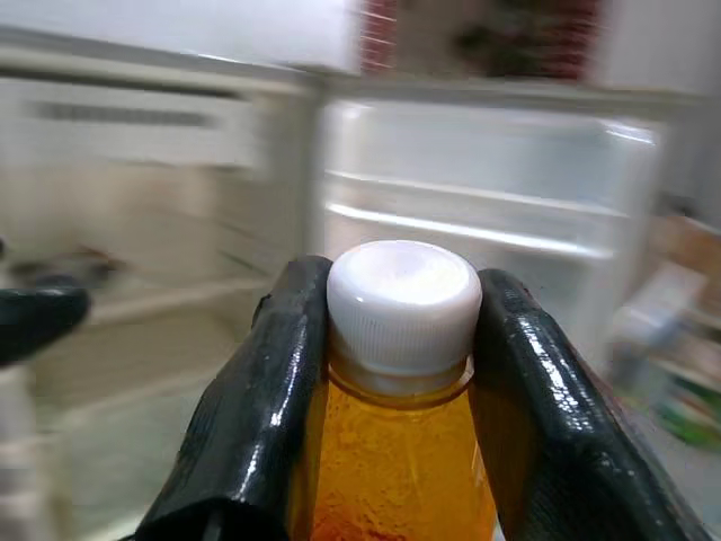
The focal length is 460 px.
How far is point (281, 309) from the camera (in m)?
0.075
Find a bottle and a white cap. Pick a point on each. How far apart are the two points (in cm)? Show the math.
Bottle: pixel (401, 478), depth ≈ 8.9 cm
White cap: pixel (403, 298), depth ≈ 7.7 cm
Offset across the image ≈ 3.6 cm
Depth offset = 8.9 - 7.7 = 1.2 cm
Distance = √(offset across the image² + depth offset²) = √(3.6² + 1.2²) = 3.8 cm
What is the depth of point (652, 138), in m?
0.522
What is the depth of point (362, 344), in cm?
7.8
